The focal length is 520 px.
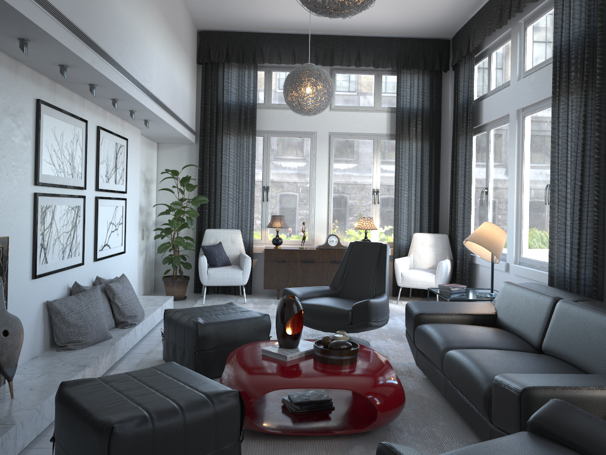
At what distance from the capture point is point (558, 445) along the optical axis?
5.49ft

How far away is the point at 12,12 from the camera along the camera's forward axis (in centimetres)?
218

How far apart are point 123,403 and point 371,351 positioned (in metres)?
1.51

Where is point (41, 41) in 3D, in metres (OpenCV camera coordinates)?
(-1.29, -0.81, 2.58)

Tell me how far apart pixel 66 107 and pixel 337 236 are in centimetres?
394

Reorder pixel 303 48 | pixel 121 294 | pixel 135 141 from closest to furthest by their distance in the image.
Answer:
pixel 121 294, pixel 135 141, pixel 303 48

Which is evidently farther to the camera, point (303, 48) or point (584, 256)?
point (303, 48)

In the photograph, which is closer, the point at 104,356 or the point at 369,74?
the point at 104,356

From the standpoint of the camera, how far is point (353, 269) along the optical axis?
4533 millimetres

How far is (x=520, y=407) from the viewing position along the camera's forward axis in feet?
6.57

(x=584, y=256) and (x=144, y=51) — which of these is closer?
(x=584, y=256)

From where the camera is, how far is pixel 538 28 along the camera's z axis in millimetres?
4745

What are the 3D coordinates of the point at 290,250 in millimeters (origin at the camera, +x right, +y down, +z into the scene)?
(-151, 521, 6238)

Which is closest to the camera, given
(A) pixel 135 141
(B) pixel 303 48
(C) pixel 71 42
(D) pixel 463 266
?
(C) pixel 71 42

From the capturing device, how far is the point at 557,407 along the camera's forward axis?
179 cm

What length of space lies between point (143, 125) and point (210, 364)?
2798 mm

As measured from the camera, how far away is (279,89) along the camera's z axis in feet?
22.2

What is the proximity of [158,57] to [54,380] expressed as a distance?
2.88 meters

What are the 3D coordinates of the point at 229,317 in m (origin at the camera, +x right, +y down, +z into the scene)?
(-0.49, 0.73, 3.47)

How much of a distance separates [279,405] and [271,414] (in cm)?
14

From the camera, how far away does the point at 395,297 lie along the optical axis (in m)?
6.62

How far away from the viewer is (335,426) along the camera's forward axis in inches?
103

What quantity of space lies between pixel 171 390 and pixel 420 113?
538cm
